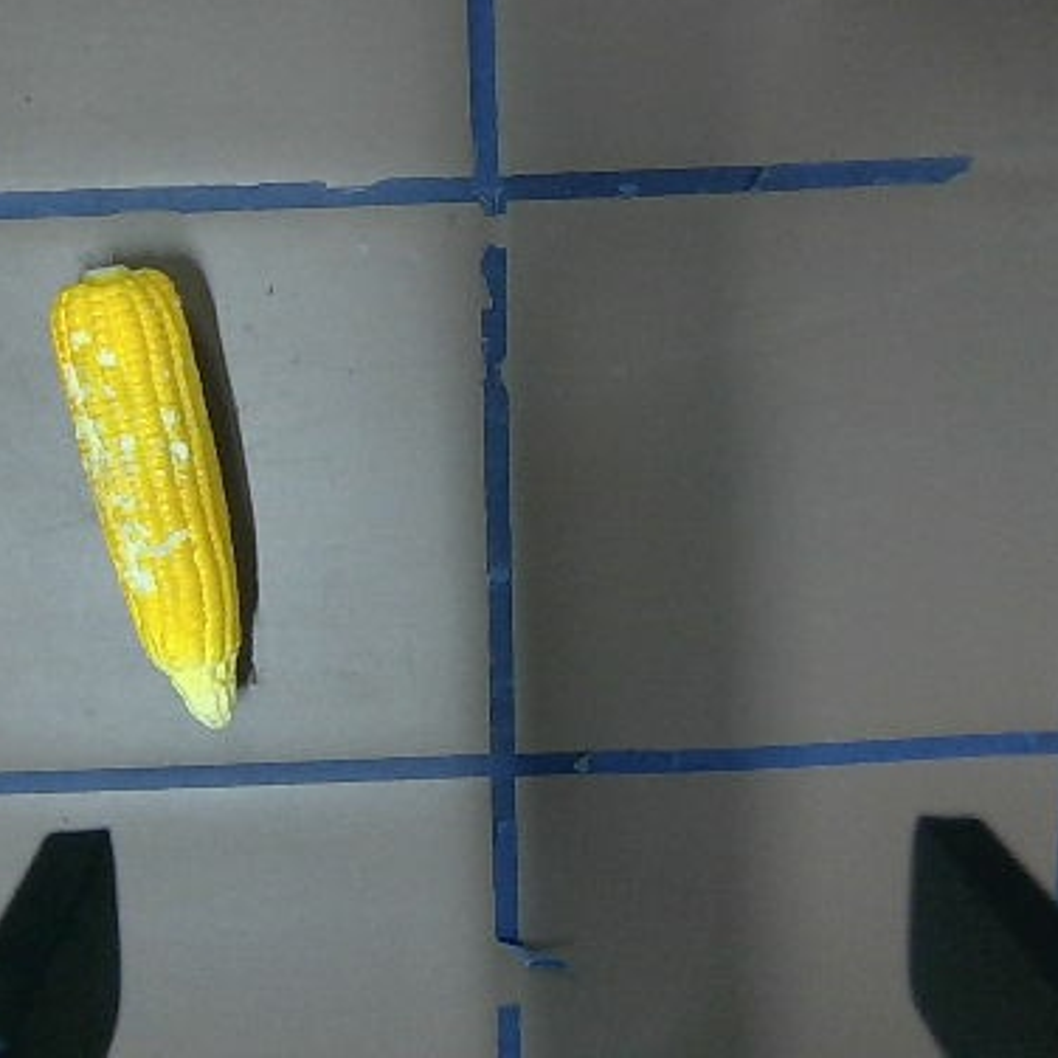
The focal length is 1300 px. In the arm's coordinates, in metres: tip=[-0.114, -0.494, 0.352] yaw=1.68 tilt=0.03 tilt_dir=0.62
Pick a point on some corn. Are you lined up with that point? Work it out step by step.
Corn: pixel (133, 395)
Where the gripper would land: (428, 411)
Gap right in the picture ≈ -0.106 m
Gap up in the picture ≈ 0.015 m
Picture right, in the arm's axes = (cos(yaw), sin(yaw)) = (cos(1.68), sin(1.68)) = (-0.109, 0.994)
Picture up, in the arm's axes = (-sin(yaw), cos(yaw)) = (-0.994, -0.109)
Move = gap right × picture right + gap up × picture up = -0.106 × (-0.109, 0.994) + 0.015 × (-0.994, -0.109) = (-0.003, -0.107) m
Target = tip + move = (-0.114, -0.494) + (-0.003, -0.107) = (-0.117, -0.601) m
Length of the move = √((-0.003)² + (-0.107)²) = 0.107 m
Lined up (within 0.02 m)? 0.107 ≥ 0.02, so no
